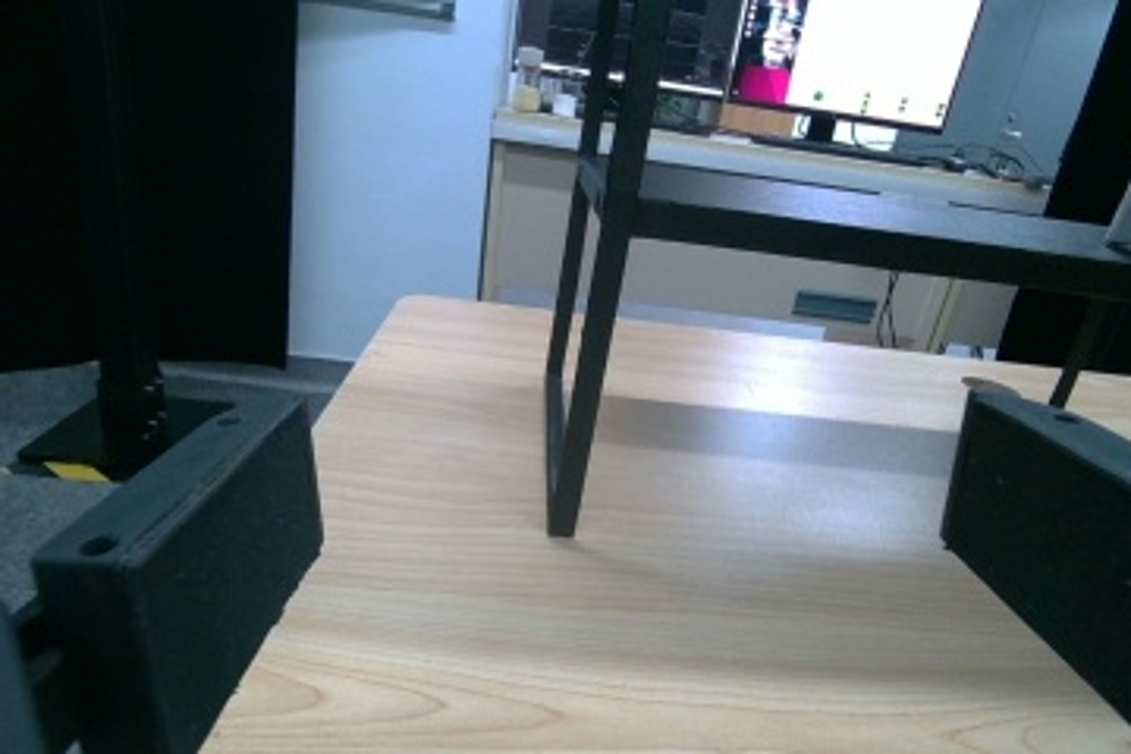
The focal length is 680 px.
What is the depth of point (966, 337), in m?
1.793
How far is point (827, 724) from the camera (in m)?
0.239
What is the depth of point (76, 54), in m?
1.156
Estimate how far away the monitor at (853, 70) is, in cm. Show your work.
Actual size ≈ 61.1 cm
Edges: (733, 70), (959, 70)
Size in the image = 959 − 733 = 226 px
Distance = focal length × actual size ÷ size in the image = 680 × 61.1 ÷ 226 = 183.8 cm
